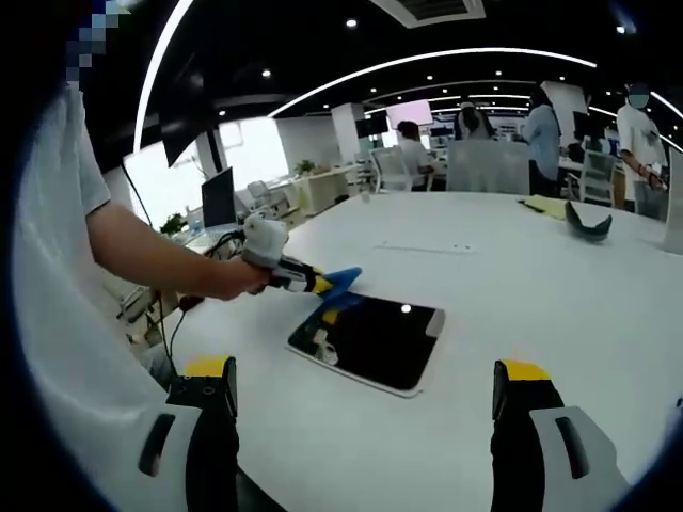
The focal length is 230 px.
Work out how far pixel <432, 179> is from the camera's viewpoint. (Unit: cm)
222.6
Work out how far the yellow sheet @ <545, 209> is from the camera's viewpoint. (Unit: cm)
59.6
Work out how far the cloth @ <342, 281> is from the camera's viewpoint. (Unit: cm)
43.7
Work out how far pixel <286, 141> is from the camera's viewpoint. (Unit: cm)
490.7
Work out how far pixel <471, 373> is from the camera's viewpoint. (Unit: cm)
23.3
